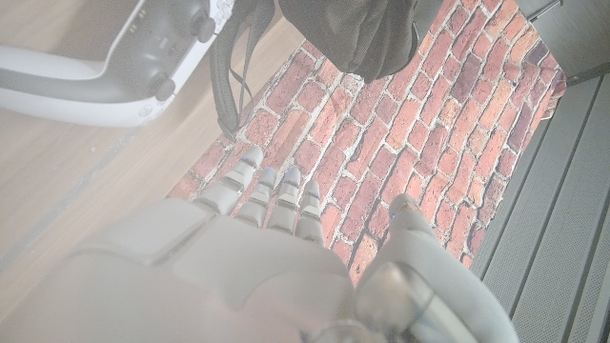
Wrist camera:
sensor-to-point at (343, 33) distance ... 23.3 cm
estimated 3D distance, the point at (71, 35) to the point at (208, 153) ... 38.2 cm
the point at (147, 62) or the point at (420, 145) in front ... The point at (147, 62)
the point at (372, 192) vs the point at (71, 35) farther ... The point at (372, 192)
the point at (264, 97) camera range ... 54.9 cm
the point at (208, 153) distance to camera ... 50.9 cm
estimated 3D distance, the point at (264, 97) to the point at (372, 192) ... 38.6 cm
